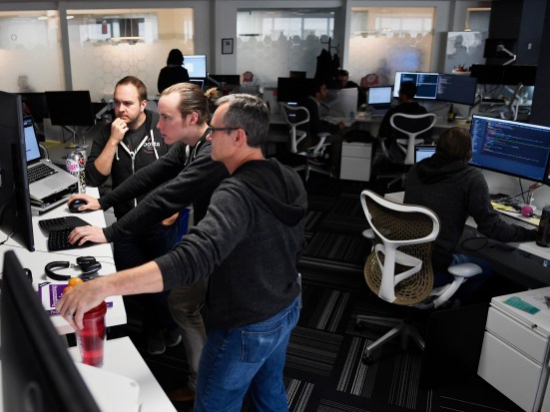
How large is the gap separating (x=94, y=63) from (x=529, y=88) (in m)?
6.42

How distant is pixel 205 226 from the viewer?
1.50 metres

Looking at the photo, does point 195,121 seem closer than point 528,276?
Yes

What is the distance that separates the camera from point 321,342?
3284mm

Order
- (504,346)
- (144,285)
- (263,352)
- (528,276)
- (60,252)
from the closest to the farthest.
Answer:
(144,285)
(263,352)
(60,252)
(504,346)
(528,276)

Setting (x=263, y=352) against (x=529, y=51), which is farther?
(x=529, y=51)

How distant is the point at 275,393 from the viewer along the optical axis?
196 centimetres

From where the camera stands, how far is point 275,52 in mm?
9550

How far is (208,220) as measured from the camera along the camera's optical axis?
1516mm

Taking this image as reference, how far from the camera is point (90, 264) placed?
2026 mm

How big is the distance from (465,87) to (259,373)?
226 inches

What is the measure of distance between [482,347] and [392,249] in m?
0.68

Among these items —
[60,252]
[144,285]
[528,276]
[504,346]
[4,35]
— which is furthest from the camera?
[4,35]

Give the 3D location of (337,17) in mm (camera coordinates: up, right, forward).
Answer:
(3067, 1022, 9111)

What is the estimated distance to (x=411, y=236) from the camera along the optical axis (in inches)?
110

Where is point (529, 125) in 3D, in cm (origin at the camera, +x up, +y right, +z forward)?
(49, 154, 341)

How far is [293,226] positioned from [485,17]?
9332 millimetres

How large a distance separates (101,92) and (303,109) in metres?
4.13

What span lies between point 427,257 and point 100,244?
5.25 ft

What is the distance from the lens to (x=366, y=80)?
912 centimetres

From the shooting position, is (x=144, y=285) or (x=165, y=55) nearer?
(x=144, y=285)

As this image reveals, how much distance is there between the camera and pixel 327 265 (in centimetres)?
439

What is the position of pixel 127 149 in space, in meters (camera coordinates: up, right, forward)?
(0.30, -0.79, 2.96)
